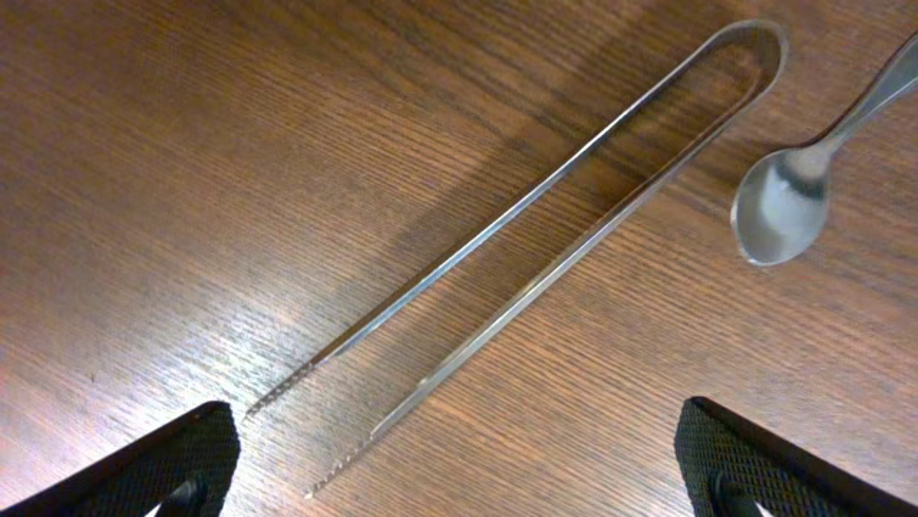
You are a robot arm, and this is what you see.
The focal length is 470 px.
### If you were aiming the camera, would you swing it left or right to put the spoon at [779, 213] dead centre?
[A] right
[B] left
A

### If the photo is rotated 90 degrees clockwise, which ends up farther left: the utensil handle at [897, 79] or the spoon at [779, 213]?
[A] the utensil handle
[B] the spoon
B

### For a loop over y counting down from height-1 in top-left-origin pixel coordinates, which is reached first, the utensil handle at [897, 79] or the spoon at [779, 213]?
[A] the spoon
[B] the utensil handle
A

